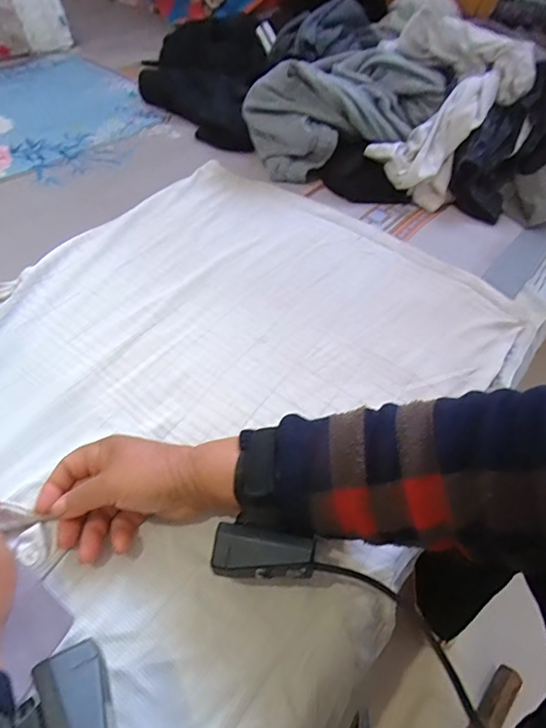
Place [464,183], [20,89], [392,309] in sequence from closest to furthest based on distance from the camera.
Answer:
[392,309], [464,183], [20,89]

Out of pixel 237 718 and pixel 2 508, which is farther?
pixel 2 508

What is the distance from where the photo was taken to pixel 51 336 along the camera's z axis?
0.46m

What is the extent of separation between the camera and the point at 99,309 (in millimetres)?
492

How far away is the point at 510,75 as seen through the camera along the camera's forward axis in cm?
69.4

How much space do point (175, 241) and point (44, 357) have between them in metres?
0.23

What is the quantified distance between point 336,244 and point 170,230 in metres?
0.23

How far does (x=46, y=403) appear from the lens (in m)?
0.41

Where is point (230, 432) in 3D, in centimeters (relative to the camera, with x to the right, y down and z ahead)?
(-3.9, 6.3, 41.2)

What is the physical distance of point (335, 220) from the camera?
63.7cm

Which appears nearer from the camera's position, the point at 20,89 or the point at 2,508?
the point at 2,508

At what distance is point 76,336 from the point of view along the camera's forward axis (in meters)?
0.47

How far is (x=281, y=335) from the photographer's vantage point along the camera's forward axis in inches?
19.24

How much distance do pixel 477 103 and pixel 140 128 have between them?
22.57 inches

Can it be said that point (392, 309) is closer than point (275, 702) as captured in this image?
No

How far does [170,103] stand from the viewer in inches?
33.32

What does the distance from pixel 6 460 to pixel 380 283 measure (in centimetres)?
44.1

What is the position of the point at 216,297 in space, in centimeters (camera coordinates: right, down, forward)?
(-6.7, -7.9, 52.1)

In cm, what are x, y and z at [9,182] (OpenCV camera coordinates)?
(-39.3, -27.1, 66.3)

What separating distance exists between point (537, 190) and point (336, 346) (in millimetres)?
463

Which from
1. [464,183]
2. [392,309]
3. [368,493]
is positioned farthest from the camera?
[464,183]

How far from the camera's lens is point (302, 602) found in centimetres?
33.8

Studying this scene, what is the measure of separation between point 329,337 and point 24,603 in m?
0.36
